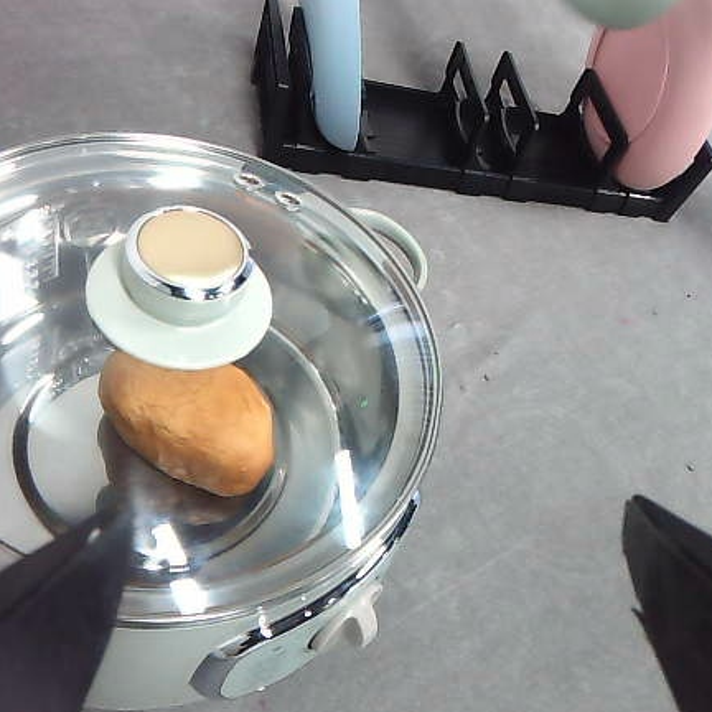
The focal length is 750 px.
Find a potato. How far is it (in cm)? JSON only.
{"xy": [200, 424], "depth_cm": 34.1}
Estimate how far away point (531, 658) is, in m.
0.440
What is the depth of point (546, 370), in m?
0.581
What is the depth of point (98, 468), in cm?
38.4
